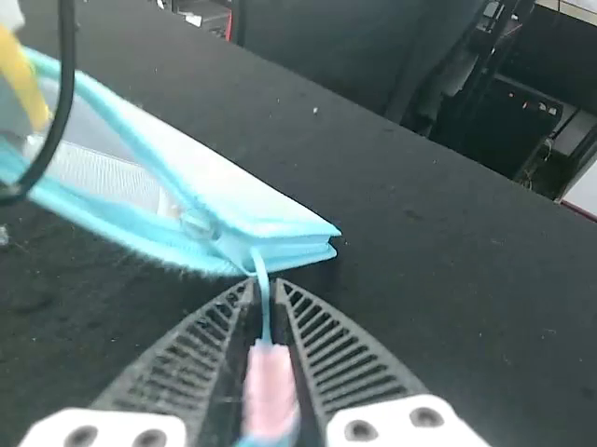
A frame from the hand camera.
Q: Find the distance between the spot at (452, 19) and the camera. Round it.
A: 64 centimeters
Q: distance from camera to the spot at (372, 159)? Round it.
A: 39 centimeters
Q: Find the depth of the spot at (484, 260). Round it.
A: 33 centimeters
